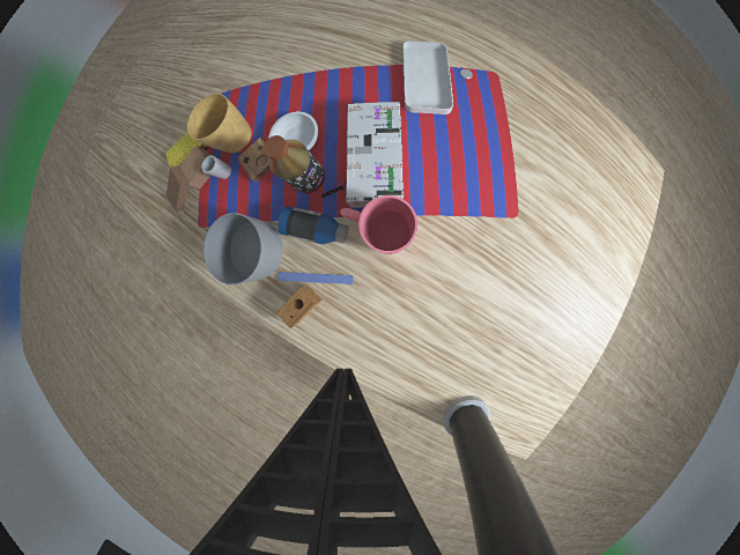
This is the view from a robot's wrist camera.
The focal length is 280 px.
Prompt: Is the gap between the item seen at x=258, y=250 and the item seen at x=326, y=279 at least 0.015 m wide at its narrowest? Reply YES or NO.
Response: NO

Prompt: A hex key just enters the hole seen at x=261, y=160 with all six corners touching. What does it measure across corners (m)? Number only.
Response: 0.024

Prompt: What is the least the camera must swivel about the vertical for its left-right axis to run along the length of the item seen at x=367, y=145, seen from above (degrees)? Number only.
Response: 90

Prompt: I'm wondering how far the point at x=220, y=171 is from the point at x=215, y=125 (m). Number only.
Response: 0.105

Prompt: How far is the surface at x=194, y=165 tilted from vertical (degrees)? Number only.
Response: 89

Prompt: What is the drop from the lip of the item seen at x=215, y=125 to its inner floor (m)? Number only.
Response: 0.104

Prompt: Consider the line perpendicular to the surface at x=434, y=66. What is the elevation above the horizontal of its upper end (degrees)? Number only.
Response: 90

